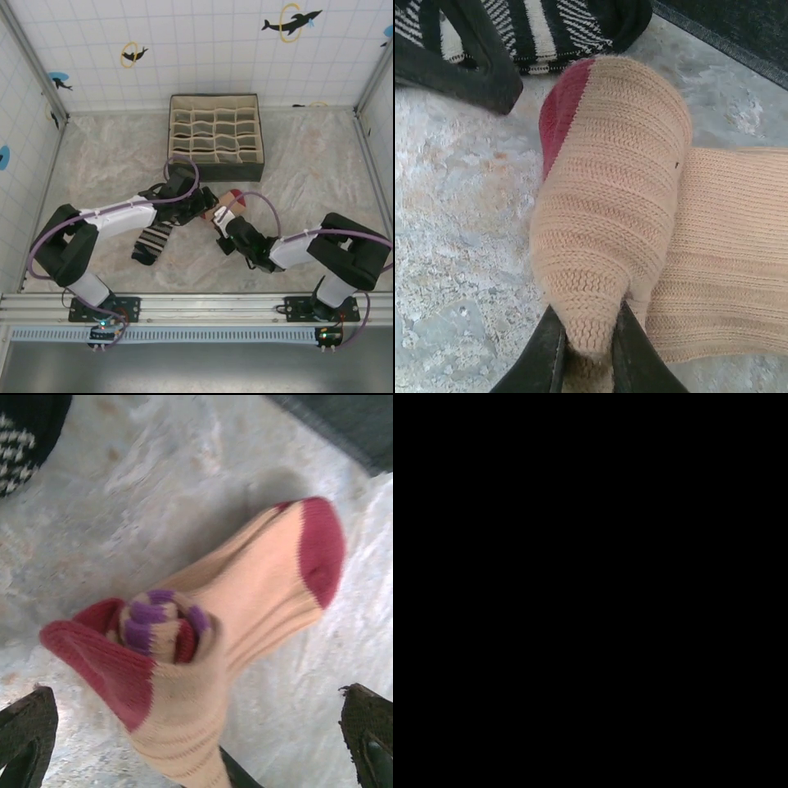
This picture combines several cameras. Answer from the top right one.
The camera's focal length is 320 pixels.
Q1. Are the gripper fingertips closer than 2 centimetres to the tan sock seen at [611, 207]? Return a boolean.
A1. False

